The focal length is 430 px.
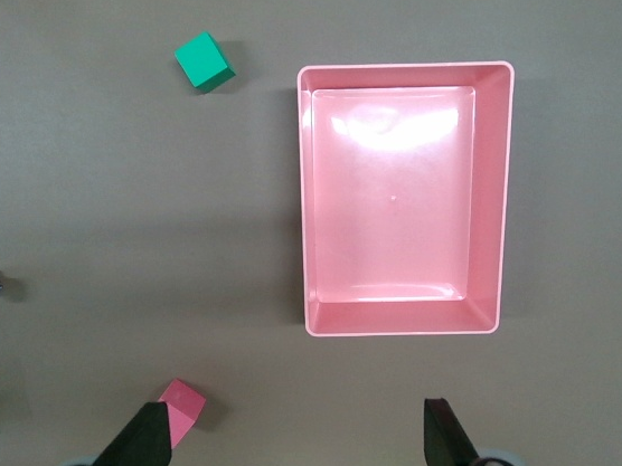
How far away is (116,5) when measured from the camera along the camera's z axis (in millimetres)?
576

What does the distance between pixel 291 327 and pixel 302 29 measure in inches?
16.30

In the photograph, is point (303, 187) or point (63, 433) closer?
point (303, 187)

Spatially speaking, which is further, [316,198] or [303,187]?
[316,198]

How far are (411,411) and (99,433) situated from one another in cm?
50.3

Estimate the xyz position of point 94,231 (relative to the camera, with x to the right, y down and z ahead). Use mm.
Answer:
(-312, -1, 634)

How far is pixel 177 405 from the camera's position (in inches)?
24.49

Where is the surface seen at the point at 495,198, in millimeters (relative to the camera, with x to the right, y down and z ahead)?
(226, -42, 523)

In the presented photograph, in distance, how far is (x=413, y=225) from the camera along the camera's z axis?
1.990 feet

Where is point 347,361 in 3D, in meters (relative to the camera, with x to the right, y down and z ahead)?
(0.056, 0.196, 0.651)

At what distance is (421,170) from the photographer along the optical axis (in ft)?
1.943

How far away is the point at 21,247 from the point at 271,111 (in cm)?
41.8

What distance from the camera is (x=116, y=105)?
0.599 metres

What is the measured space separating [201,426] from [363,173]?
47.0 cm

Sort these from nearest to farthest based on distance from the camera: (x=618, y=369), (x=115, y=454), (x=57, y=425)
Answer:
(x=115, y=454) → (x=618, y=369) → (x=57, y=425)

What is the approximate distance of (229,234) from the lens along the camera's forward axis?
62.4 cm

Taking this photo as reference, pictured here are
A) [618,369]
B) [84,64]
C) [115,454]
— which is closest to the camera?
[115,454]

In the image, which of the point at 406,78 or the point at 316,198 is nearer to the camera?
the point at 406,78

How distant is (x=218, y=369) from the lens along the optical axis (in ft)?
2.179

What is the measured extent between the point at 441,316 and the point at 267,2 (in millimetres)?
469

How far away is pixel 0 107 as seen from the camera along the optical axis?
0.608 meters

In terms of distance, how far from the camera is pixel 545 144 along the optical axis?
57.8 centimetres

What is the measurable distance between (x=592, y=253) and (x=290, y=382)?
0.484 m
